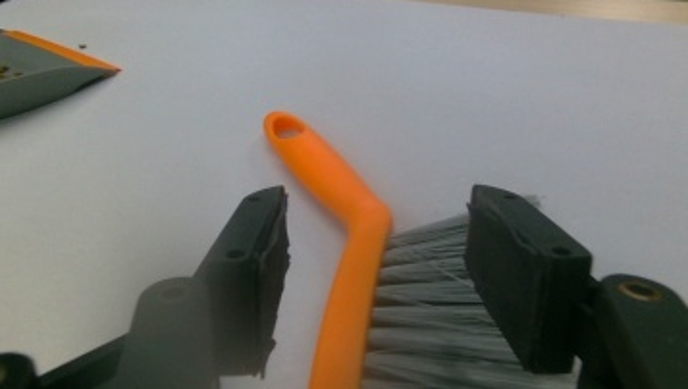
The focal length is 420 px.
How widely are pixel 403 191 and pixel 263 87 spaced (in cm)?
13.7

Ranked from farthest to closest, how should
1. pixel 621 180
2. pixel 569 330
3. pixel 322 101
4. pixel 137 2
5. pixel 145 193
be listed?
pixel 137 2, pixel 322 101, pixel 145 193, pixel 621 180, pixel 569 330

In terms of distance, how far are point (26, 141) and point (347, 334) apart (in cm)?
25.1

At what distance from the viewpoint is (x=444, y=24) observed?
0.327 metres

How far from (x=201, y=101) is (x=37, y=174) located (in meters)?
0.104

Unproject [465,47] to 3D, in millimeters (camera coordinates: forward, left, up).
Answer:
(297, -86, 105)

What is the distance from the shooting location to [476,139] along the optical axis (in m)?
0.223

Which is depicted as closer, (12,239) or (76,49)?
(12,239)

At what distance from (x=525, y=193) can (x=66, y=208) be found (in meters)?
0.228

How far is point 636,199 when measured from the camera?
184 millimetres

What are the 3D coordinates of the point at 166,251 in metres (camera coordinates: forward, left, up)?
(0.187, 0.080, -0.026)

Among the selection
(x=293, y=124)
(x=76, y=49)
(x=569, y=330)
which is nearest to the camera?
(x=569, y=330)

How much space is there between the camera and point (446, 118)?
238 millimetres

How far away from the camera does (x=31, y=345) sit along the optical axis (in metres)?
0.160

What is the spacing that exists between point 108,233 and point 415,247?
0.474 feet

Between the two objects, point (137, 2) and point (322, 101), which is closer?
point (322, 101)

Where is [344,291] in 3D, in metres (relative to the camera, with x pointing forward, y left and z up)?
(0.156, 0.000, -0.036)

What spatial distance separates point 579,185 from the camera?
192 mm

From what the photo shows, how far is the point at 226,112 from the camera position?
0.866ft

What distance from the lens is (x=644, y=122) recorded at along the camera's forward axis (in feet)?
0.722

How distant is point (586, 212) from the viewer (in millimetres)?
181

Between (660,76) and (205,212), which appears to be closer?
(205,212)

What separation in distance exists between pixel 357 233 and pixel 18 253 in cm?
16.1
